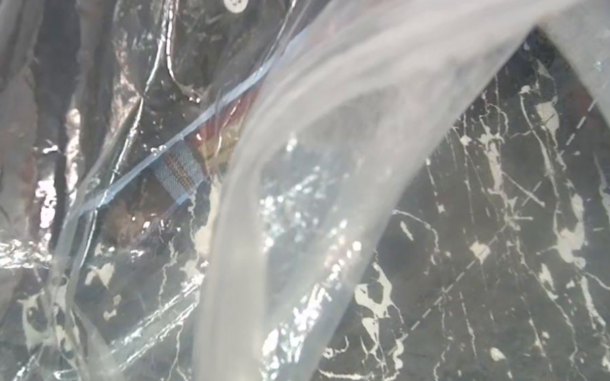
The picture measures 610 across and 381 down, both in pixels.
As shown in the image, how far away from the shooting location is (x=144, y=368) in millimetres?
211

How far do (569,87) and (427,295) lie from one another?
16.5cm

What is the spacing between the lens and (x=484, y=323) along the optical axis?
0.895 feet

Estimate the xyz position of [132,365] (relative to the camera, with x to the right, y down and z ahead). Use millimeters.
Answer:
(-84, 80, 209)

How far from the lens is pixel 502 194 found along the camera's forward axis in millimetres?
297

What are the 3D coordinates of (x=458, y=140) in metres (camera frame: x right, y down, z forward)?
(0.086, -0.028, 0.296)

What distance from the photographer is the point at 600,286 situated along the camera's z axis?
30.3cm

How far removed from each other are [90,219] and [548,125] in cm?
27.7

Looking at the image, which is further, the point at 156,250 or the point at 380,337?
the point at 380,337

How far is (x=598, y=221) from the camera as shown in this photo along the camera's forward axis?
313 millimetres

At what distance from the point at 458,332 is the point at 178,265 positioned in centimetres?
15.2

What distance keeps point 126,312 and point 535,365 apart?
0.712ft

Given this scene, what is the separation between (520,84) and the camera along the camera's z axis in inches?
12.60

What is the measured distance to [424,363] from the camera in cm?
25.6

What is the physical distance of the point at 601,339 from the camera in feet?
0.966

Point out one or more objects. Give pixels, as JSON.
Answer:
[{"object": "film", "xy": [55, 102]}]

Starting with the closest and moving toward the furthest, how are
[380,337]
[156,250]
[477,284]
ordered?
[156,250]
[380,337]
[477,284]
